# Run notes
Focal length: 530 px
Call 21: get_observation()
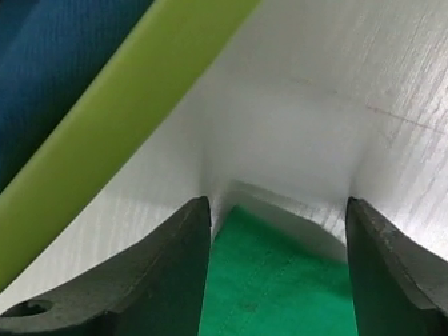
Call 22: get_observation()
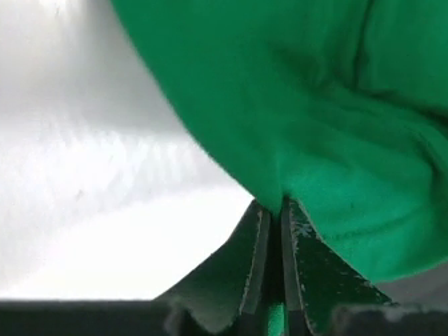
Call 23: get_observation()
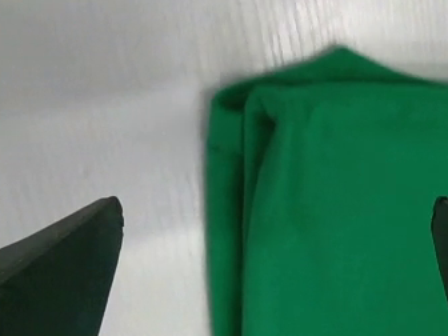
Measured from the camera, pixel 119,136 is 21.9 centimeters away.
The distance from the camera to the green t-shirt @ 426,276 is 26.1 centimeters.
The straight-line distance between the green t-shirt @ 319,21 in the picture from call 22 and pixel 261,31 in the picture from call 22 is 2.9 centimeters.
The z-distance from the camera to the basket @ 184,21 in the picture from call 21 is 5.5 centimeters.
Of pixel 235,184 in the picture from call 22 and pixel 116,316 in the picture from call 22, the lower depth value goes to pixel 116,316 in the picture from call 22.
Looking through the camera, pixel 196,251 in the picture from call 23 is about 24.2 centimeters away.
